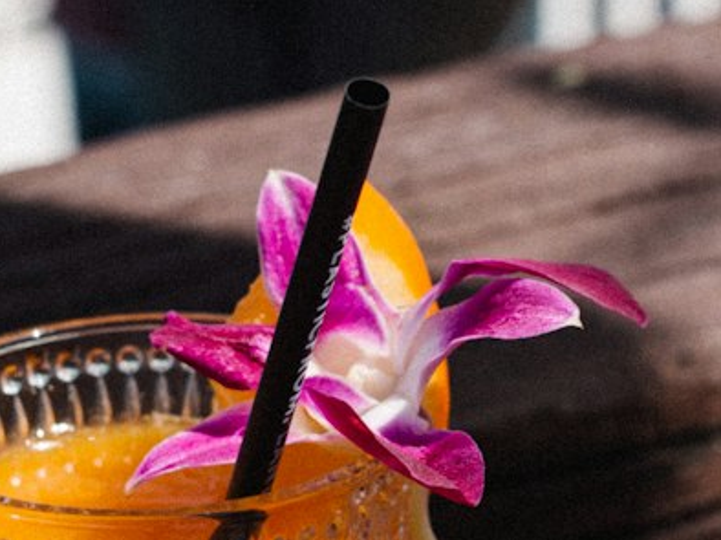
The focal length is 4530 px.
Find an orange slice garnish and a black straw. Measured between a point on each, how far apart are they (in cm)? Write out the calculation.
Orange slice garnish: at (385, 271), depth: about 68.4 cm
Black straw: at (308, 284), depth: about 63.5 cm
Difference in the image plane: about 1.0 cm
Depth difference = 68.4 - 63.5 = 4.9 cm
Straight-line distance = sqrt(difference in the image plane^2 + depth difference^2) = sqrt(1.0^2 + 4.9^2) = 5.0 cm
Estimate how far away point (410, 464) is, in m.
0.658
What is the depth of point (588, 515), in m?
0.884
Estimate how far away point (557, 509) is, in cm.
87.8
